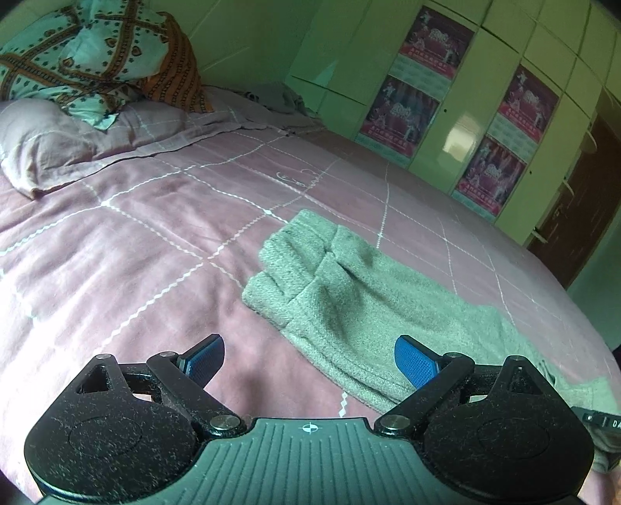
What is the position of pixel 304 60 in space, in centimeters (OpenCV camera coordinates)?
(-2.6, -143.7, 163.7)

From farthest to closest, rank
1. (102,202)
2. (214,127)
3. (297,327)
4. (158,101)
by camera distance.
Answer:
(214,127)
(158,101)
(102,202)
(297,327)

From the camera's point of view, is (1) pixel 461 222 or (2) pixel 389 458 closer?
(2) pixel 389 458

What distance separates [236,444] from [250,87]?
130.1 centimetres

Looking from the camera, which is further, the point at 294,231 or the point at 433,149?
the point at 433,149

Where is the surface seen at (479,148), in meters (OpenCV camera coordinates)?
(1.190, -0.845, 1.663)

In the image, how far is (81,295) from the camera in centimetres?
15.7

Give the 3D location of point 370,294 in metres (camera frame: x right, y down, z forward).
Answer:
(0.058, 0.023, 0.273)

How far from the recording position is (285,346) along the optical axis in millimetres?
205

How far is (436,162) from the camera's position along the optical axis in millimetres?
1799

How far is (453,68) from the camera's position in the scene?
4.717 feet

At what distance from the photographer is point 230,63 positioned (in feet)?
3.296

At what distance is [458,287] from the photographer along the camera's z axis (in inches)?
17.56

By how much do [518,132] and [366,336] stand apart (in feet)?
7.161

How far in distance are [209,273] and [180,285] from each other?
1.18 inches

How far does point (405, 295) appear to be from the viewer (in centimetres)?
28.0

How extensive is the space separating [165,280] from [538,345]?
569 millimetres

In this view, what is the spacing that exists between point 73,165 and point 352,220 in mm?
434

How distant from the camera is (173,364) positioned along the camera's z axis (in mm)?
88

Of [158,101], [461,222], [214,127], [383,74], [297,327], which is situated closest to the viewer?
[297,327]

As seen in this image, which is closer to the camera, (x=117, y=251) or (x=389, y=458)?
(x=389, y=458)

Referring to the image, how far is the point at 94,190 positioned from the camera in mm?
255

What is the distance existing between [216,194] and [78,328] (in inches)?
10.15
